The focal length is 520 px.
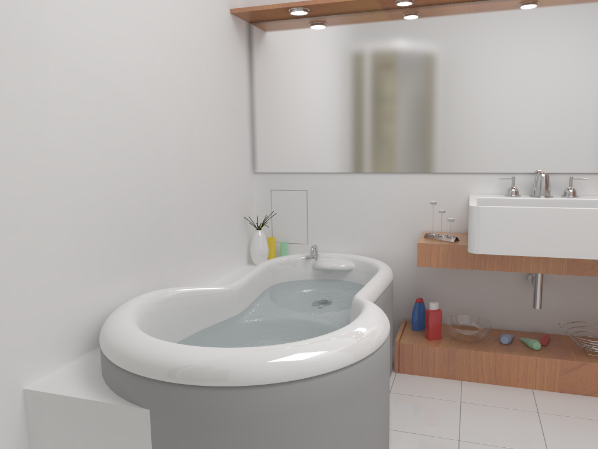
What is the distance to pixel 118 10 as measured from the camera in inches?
76.8

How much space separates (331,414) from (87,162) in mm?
1181

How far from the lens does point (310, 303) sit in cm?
257

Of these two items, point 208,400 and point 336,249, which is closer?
point 208,400

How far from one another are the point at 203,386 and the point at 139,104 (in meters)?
1.22

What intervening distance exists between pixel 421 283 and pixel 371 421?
1.51 metres

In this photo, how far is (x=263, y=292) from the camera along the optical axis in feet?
8.96

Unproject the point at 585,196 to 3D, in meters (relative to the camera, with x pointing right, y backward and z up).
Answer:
(1.46, -2.63, 0.14)

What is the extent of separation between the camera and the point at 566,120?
8.65 feet

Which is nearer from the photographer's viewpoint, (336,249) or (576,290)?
(576,290)

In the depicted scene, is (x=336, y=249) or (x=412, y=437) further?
(x=336, y=249)

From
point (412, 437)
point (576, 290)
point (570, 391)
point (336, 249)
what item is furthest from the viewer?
point (336, 249)

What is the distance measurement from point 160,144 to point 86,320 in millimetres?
812

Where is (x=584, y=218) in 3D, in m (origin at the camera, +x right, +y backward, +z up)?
(1.21, -2.19, 0.02)

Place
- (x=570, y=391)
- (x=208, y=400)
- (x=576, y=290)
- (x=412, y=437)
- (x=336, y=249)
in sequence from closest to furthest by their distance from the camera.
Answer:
(x=208, y=400), (x=412, y=437), (x=570, y=391), (x=576, y=290), (x=336, y=249)

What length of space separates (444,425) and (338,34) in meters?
2.10

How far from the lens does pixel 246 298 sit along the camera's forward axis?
2.51 m

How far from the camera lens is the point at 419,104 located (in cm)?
285

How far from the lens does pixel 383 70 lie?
2.88 m

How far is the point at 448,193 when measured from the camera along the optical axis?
2.88 metres

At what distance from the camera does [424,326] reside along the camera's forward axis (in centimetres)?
291

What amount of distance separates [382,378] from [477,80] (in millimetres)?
1792

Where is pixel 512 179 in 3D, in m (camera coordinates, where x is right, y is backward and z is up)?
(1.11, -2.70, 0.24)
